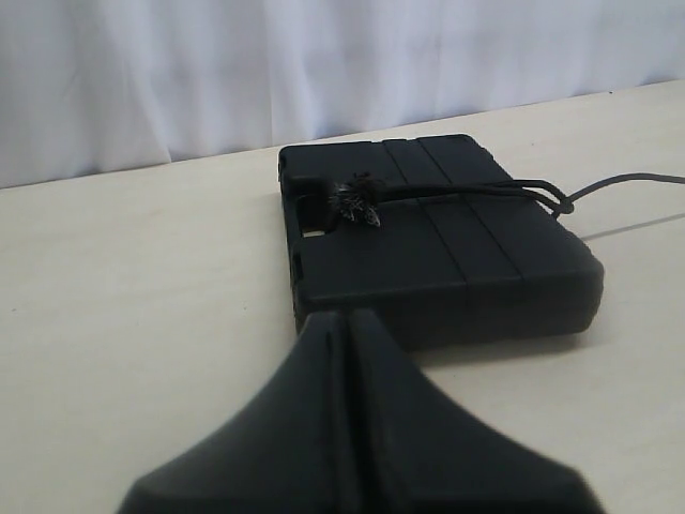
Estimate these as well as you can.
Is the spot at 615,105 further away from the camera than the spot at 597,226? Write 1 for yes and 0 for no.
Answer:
1
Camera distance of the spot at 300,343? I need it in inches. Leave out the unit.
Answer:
3.9
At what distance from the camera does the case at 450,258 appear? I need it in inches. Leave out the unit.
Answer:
14.4
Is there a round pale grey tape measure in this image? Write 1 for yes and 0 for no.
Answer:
0
